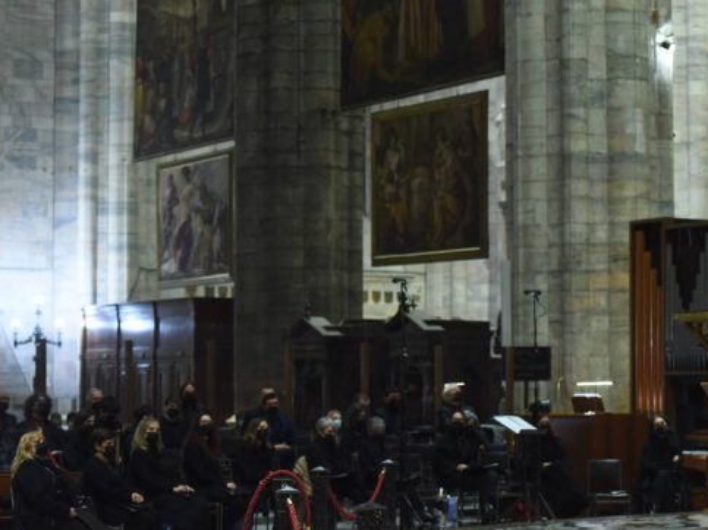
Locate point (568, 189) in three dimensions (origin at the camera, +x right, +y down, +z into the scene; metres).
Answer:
(2.62, -0.92, 21.72)

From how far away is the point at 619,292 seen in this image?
21733 millimetres

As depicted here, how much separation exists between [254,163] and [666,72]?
6.70m

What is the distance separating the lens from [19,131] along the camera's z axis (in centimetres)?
3487

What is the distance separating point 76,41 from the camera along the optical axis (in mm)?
35847

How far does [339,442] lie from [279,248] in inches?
347

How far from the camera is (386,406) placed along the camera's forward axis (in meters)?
18.9

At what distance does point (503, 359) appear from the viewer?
890 inches

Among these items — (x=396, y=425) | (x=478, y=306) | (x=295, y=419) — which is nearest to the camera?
(x=396, y=425)

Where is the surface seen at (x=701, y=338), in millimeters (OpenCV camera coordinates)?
(1972, 420, 10054)

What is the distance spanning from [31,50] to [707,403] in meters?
19.9

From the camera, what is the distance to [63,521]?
13.3 meters

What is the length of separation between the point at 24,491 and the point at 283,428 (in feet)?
17.8

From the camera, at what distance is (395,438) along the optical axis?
55.9 ft

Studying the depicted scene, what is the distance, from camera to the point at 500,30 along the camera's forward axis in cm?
2334

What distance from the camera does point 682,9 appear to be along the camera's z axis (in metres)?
28.6

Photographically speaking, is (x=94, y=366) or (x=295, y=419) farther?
(x=94, y=366)

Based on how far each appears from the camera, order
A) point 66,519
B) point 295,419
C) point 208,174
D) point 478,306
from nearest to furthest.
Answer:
1. point 66,519
2. point 295,419
3. point 208,174
4. point 478,306

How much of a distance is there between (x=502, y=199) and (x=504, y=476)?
18950 mm

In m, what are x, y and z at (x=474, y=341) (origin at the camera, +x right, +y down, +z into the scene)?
(1.72, 1.10, 25.48)

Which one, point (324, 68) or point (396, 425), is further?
point (324, 68)

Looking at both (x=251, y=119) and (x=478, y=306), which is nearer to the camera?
(x=251, y=119)

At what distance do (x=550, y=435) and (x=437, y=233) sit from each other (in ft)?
27.2
